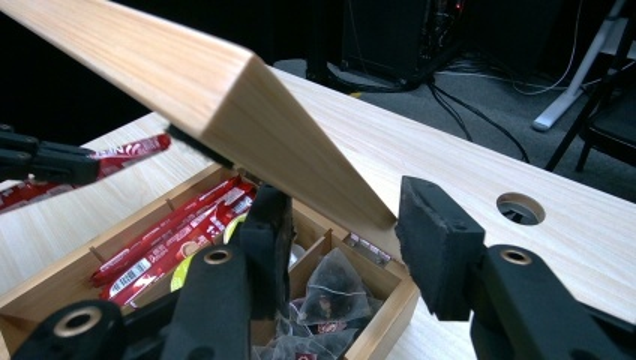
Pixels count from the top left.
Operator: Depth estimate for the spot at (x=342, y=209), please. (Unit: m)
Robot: 0.08 metres
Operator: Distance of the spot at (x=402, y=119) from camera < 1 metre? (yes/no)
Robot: yes
